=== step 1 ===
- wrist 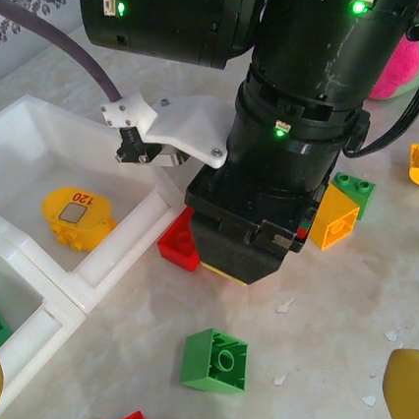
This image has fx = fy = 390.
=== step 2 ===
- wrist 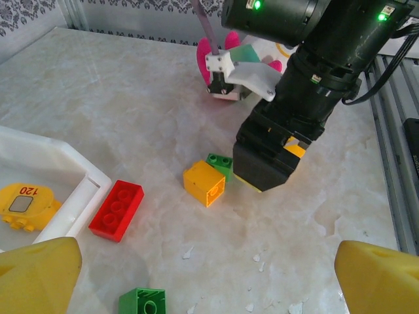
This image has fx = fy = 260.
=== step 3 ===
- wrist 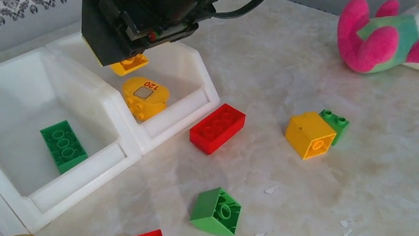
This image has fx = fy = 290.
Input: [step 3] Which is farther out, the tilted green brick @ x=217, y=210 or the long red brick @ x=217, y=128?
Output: the long red brick
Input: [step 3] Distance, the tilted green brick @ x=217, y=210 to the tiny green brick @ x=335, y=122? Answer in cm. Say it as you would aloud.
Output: seventeen centimetres
